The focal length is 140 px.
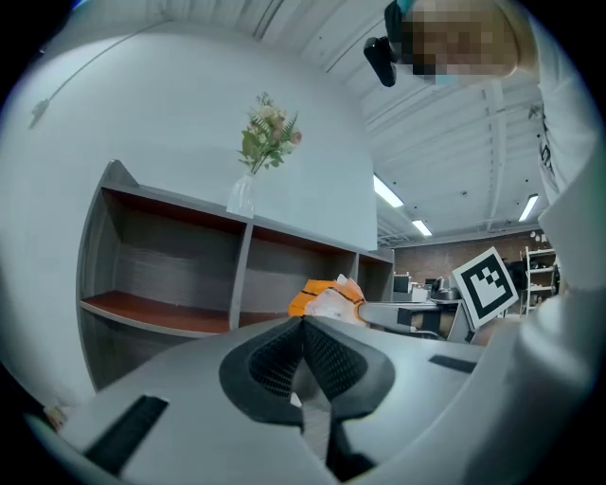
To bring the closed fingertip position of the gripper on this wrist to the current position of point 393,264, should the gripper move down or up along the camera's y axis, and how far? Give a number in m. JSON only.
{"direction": "down", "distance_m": 0.033}

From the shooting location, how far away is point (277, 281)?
41.4 cm

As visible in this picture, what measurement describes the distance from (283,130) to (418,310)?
1.382 feet

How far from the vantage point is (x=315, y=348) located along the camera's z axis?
88mm

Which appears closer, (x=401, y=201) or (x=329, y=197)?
(x=329, y=197)

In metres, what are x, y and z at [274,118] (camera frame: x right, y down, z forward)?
(-0.067, -0.283, 0.257)

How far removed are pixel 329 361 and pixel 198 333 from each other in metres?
0.25

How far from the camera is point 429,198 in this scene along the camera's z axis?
2457 millimetres

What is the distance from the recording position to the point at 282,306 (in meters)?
0.41

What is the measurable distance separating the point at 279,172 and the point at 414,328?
20.61 inches

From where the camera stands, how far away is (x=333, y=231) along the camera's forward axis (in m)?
0.56

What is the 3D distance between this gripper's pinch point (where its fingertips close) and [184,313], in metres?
0.31

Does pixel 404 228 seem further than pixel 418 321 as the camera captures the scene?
Yes

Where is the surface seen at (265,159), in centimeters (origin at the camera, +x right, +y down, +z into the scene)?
(-9.9, -22.0, 33.1)

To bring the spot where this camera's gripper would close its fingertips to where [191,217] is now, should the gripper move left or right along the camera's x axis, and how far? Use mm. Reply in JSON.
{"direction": "left", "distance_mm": 241}

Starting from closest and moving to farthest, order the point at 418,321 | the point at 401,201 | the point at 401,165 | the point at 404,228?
the point at 418,321 < the point at 401,165 < the point at 401,201 < the point at 404,228

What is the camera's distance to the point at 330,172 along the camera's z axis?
600 mm

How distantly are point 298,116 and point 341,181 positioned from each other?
14.77 inches

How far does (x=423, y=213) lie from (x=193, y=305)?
451.7 cm

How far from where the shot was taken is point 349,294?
0.656 feet

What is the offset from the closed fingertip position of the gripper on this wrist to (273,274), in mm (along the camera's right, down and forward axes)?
(-98, 35, 299)

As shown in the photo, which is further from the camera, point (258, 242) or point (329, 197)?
point (329, 197)

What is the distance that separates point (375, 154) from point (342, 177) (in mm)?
1792

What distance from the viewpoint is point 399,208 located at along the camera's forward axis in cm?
309.9

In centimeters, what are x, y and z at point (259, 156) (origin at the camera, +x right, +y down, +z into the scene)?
(-10.7, -21.3, 30.7)

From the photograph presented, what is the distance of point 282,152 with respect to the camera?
1.074ft

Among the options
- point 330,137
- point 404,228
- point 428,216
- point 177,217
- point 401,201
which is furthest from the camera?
point 404,228
